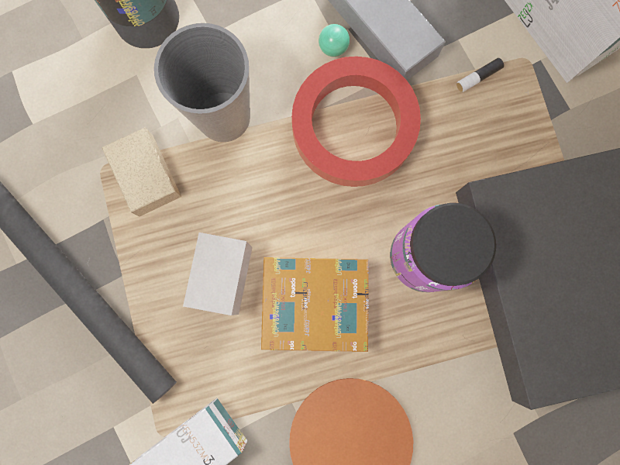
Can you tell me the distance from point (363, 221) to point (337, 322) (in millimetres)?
94

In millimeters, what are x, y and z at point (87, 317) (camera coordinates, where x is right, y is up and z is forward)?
(-179, -69, 442)

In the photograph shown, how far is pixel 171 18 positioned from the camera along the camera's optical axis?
484 millimetres

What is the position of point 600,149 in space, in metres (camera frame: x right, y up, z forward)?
(0.258, 0.073, 0.487)

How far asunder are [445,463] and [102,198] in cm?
36.9

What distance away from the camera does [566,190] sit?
0.44 m

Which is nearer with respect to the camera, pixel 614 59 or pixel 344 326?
pixel 344 326

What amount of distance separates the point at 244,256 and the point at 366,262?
0.10 metres

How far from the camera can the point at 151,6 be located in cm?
44.6

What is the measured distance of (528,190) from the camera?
43.9 cm

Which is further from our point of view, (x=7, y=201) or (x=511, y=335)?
(x=7, y=201)

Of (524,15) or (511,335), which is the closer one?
(511,335)

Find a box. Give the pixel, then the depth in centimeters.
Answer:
[315, 304], 44.1 centimeters

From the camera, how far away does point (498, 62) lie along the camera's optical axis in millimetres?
486

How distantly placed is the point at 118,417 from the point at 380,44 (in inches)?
15.20

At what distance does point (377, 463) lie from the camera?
1.468ft

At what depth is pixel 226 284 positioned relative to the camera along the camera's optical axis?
1.398ft

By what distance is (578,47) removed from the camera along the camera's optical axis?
45.5cm
